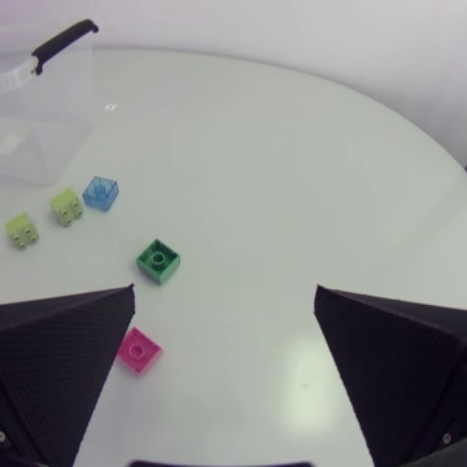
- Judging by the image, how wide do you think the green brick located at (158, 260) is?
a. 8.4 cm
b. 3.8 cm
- b
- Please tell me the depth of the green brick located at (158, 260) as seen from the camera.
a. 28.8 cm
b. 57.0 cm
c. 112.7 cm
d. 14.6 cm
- a
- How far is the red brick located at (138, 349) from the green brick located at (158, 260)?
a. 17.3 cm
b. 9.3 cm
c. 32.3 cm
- b
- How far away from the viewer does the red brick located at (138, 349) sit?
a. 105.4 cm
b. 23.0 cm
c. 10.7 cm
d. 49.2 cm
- b
